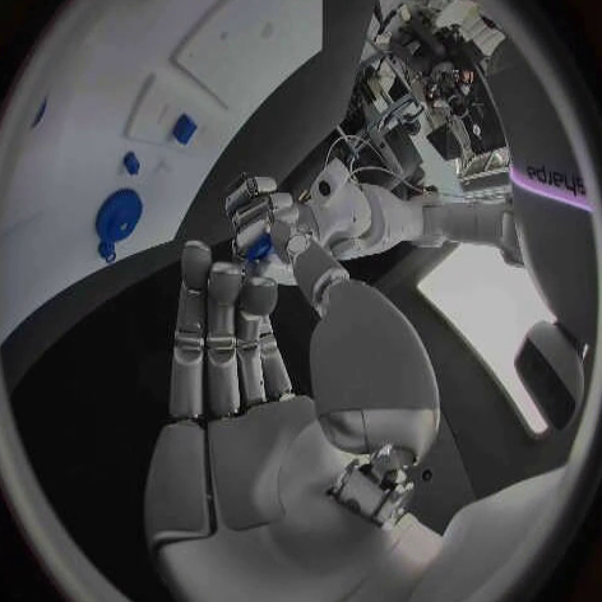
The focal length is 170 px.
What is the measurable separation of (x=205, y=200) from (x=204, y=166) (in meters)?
0.095

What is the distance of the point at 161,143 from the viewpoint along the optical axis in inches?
4.54

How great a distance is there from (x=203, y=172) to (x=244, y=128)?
9.1 cm

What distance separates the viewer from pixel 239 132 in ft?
0.726

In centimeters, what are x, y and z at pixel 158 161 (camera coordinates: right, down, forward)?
(-16.2, -12.9, 13.1)

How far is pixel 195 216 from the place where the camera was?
0.312 meters

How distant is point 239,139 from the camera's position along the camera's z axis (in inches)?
9.41

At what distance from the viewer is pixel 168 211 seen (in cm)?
21.7

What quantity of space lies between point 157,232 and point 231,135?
0.180 meters

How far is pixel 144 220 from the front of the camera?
0.575 feet

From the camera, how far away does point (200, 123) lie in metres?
0.143

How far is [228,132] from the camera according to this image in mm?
201

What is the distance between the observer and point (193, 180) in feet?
0.722

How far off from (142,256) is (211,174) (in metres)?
0.177

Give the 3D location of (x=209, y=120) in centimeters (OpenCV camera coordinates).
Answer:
(-11.2, -18.2, 15.1)

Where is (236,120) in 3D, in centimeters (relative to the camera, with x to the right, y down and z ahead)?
(-9.4, -21.6, 19.2)
